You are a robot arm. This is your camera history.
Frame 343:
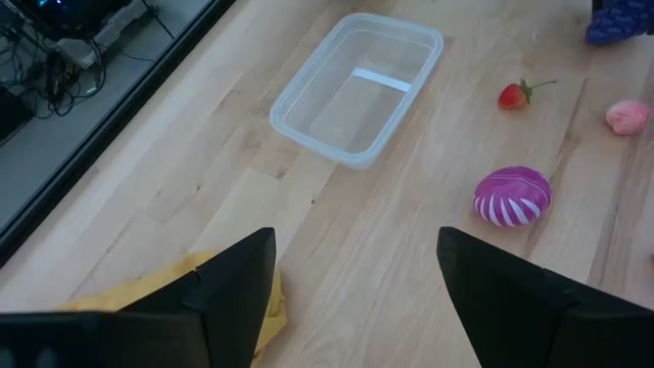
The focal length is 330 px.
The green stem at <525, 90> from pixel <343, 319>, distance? 10.9 inches
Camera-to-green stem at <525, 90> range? 12.7 inches
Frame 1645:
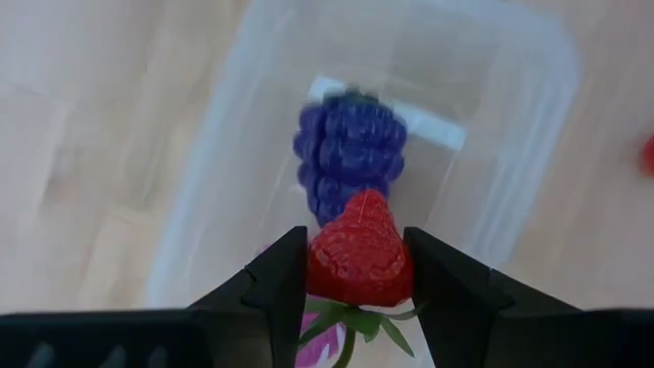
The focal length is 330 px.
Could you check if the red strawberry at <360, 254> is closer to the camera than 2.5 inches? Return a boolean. false
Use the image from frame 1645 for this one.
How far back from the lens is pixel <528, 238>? 6.1 inches
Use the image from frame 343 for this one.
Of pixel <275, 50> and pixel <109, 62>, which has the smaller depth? pixel <275, 50>
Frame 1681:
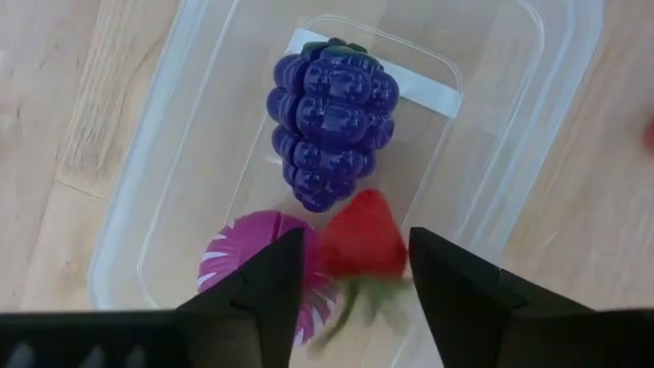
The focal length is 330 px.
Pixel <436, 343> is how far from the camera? 3.4 inches
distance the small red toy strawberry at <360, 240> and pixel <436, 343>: 1.6 inches
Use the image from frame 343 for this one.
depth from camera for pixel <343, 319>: 11.0 inches
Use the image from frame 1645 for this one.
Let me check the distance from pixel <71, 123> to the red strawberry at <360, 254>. 8.6 inches
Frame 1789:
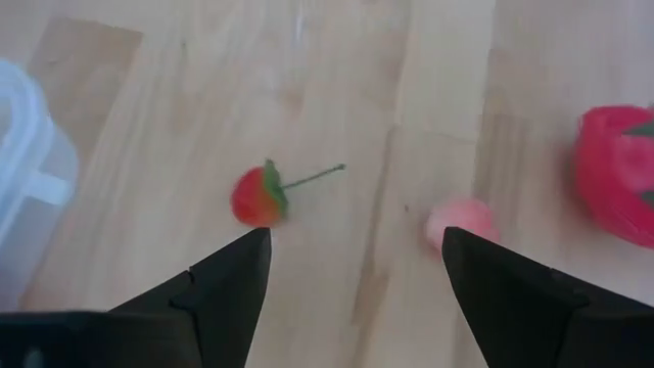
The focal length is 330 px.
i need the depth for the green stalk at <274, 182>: 5.8 inches
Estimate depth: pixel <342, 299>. 5.9 inches
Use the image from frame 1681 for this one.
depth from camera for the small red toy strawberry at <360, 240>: 4.6 inches
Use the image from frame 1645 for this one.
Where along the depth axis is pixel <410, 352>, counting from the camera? 6.4 inches
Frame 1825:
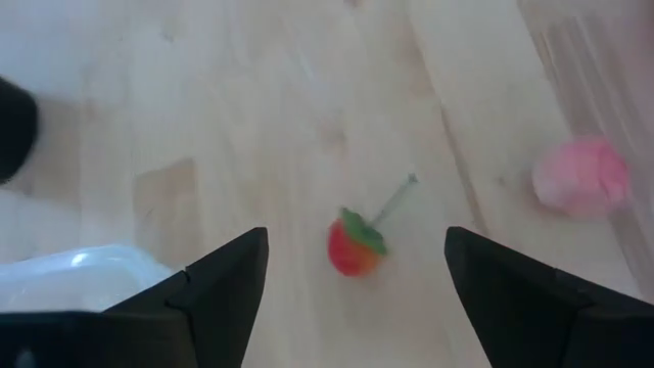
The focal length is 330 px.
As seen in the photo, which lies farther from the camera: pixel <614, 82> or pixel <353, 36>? pixel <353, 36>
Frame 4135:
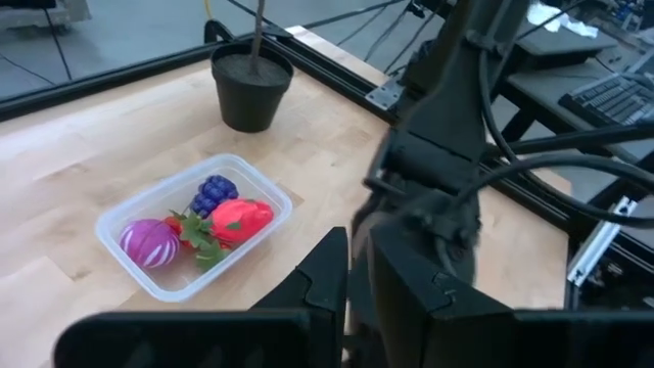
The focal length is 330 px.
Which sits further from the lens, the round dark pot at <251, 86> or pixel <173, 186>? the round dark pot at <251, 86>
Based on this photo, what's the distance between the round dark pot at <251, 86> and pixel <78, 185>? 9.6 inches
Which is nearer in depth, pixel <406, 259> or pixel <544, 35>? pixel <406, 259>
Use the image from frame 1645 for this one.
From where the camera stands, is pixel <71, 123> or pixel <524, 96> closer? pixel <524, 96>
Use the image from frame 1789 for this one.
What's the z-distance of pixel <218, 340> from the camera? 2.7 inches
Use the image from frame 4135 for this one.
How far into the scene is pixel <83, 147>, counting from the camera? 16.6 inches
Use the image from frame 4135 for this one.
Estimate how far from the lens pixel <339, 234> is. 3.9 inches
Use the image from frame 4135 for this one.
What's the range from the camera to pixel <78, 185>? 15.1 inches
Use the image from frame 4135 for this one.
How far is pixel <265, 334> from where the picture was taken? 1.4 inches
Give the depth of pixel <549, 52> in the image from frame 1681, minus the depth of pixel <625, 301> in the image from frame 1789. 3.1 inches
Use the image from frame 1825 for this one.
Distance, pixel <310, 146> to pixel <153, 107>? 4.8 inches
